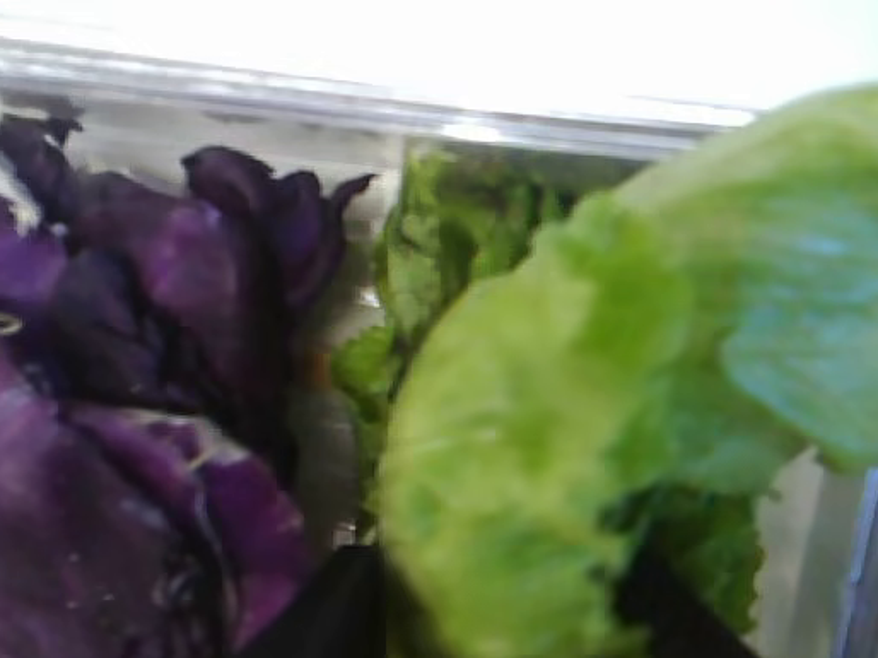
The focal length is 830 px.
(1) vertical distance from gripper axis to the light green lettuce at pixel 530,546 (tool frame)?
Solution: 28 millimetres up
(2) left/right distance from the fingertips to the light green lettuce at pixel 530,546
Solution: 3 millimetres right
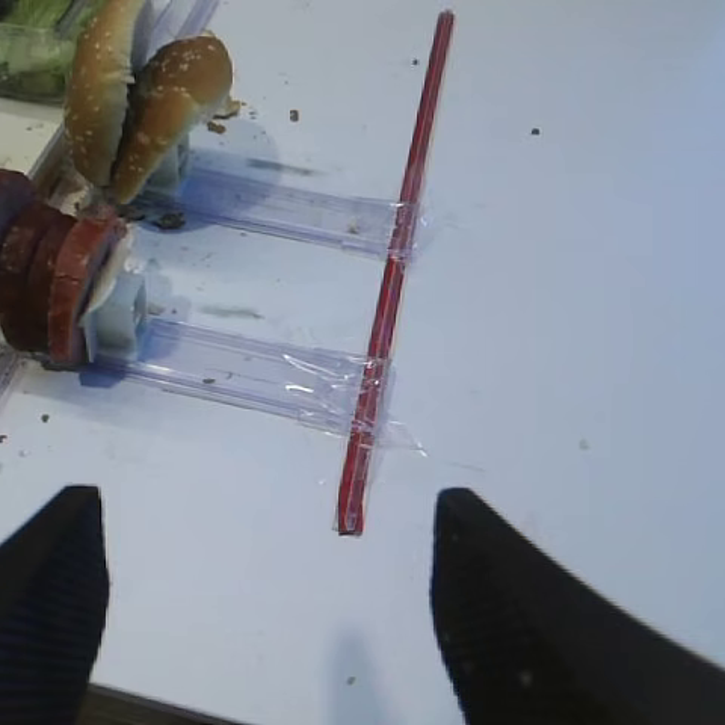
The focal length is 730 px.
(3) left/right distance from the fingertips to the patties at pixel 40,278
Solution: 92 millimetres left
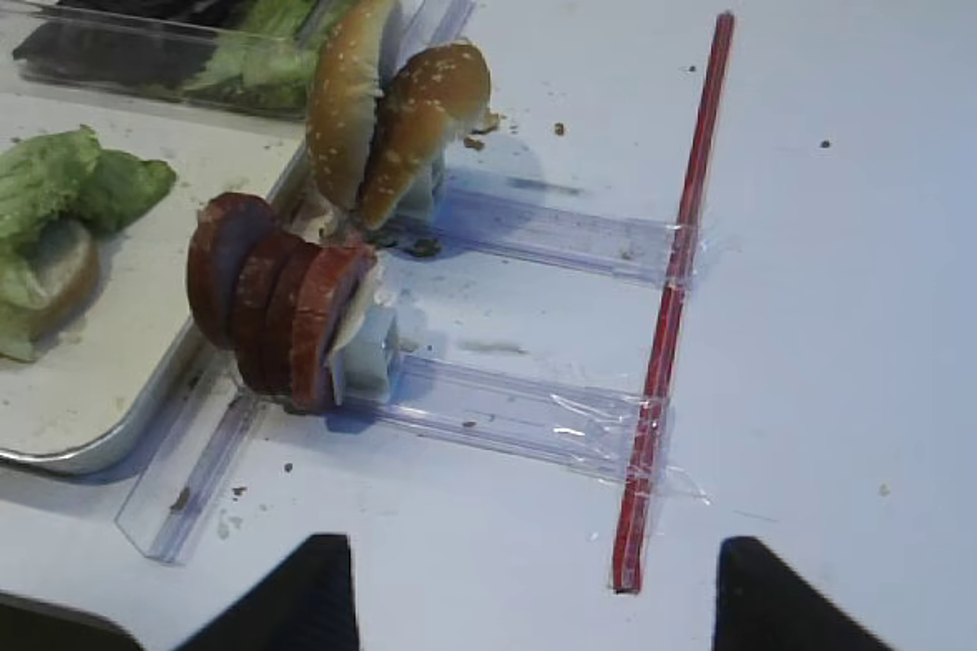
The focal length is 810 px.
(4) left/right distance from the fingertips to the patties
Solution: 95 millimetres left
